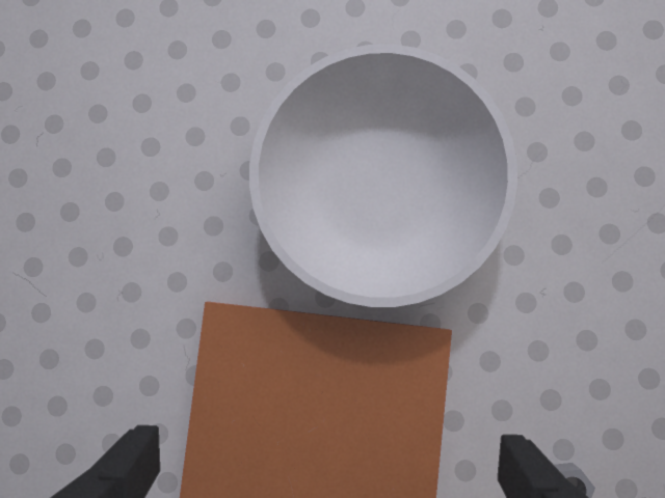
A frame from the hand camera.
<question>aligned with the bowl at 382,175 within 36 mm? Return a boolean.</question>
<answer>false</answer>
<question>aligned with the tile within 27 mm? Return a boolean.</question>
<answer>true</answer>
<question>aligned with the nut within 50 mm? Return a boolean.</question>
<answer>false</answer>
<question>Does the TCP fall short of the tile after 20 mm along its heading? Return a boolean.</question>
<answer>true</answer>
<question>The spot at 607,159 — how much sideways and how much up or down to line up? Measure in mm.</question>
<answer>right by 100 mm; up by 75 mm</answer>
